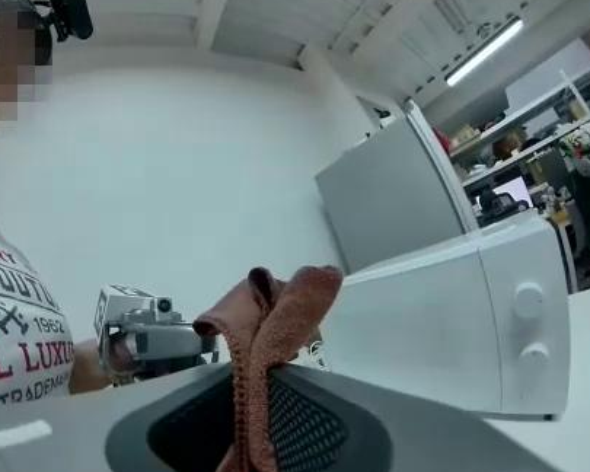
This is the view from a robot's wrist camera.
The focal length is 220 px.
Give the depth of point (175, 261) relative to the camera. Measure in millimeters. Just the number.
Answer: 748
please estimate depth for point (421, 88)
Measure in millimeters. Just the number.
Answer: 2774
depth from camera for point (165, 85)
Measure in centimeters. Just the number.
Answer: 101.4
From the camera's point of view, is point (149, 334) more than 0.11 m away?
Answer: yes
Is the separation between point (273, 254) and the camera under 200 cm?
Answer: yes
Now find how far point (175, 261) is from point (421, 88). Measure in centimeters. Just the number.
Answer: 382.1
